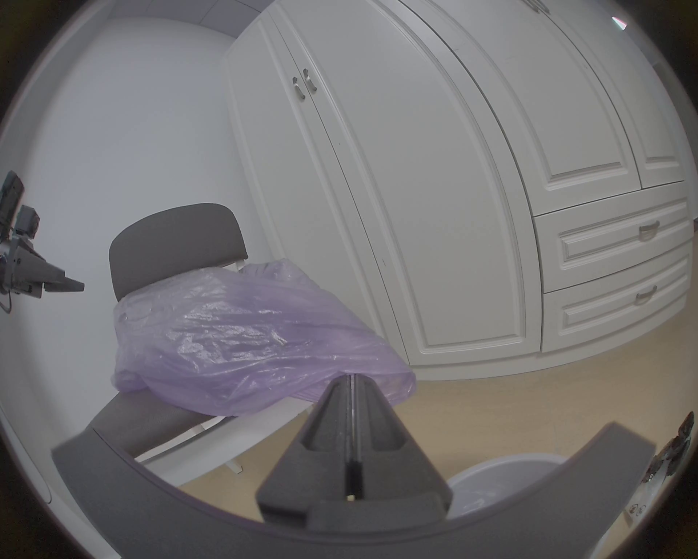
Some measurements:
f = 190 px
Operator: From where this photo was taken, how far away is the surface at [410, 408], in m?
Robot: roughly 0.501 m
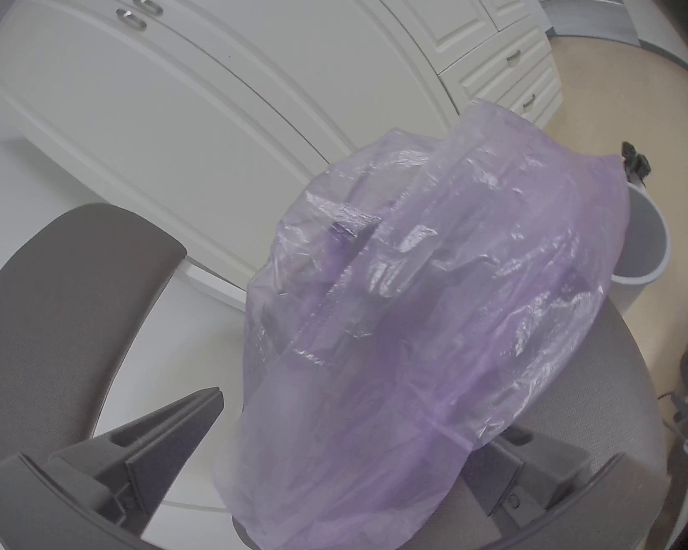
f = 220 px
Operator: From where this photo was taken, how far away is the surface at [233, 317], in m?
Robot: roughly 0.723 m
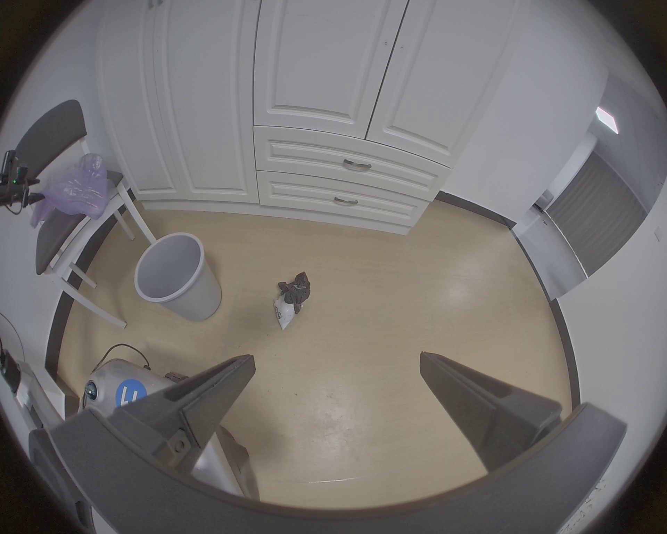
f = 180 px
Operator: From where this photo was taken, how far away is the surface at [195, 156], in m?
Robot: roughly 0.557 m
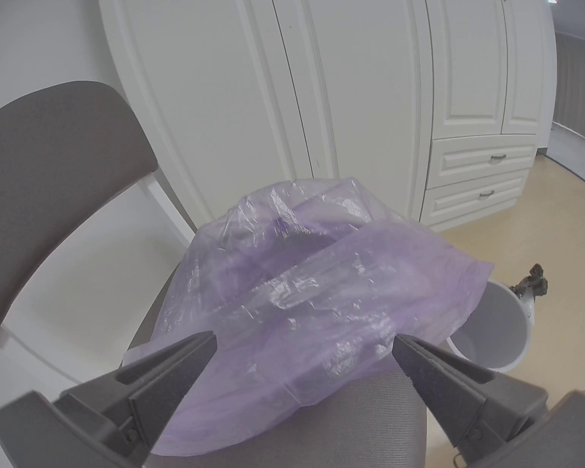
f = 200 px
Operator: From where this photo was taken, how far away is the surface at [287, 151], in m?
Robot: roughly 0.502 m
